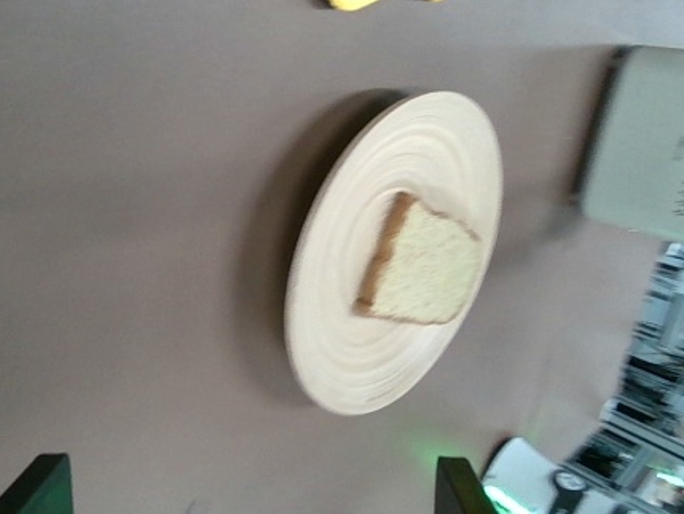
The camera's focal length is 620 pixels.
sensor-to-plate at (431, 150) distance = 56.6 cm
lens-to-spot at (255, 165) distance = 44.1 cm
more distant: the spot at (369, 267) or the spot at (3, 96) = The spot at (369, 267)
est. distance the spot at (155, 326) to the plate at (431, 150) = 29.3 cm
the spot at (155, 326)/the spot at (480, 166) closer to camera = The spot at (155, 326)
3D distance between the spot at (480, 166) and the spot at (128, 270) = 36.9 cm
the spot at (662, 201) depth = 85.6 cm
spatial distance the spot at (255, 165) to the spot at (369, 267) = 16.9 cm
